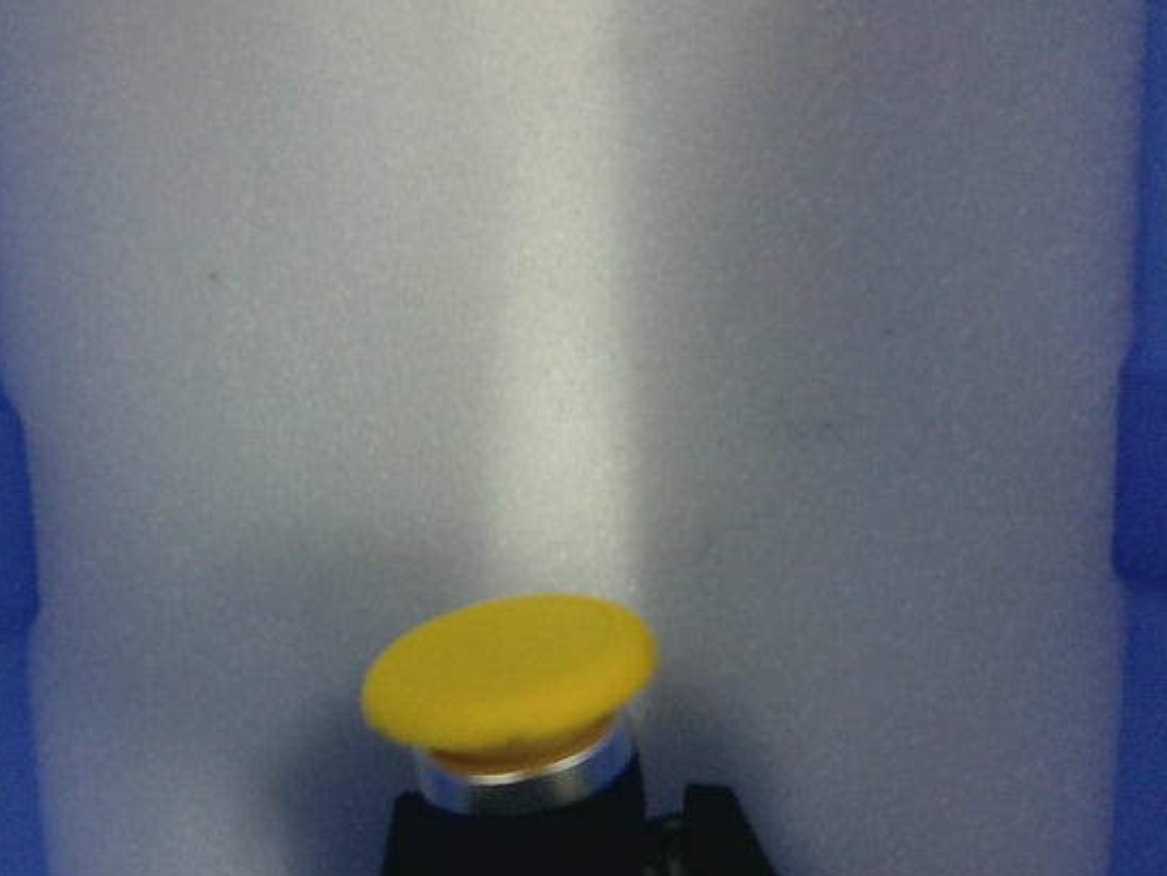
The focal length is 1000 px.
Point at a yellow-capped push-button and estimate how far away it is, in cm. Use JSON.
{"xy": [508, 684], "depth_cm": 13.4}
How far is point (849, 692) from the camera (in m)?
0.161
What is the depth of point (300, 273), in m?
0.152
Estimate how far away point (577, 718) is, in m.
0.128
